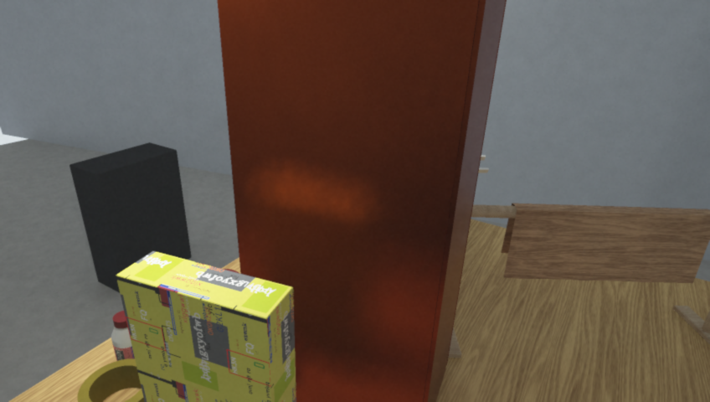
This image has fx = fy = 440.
Operator: Determine whether pixel (248,215) or pixel (442,120) is closer to the camera.
Robot: pixel (442,120)
Operator: Say the depth of pixel (360,136). (Unit: millimeters)
Robot: 479 millimetres
Operator: Is pixel (524,9) less than 4000 millimetres away from where the picture was taken? (Y/N)
Robot: Y
Operator: Pixel (704,283) is how far from the camera in millimeters?
Robot: 1052 millimetres
Operator: How far is pixel (378,386) from me, looking through this camera in millimeters?
Robot: 611 millimetres
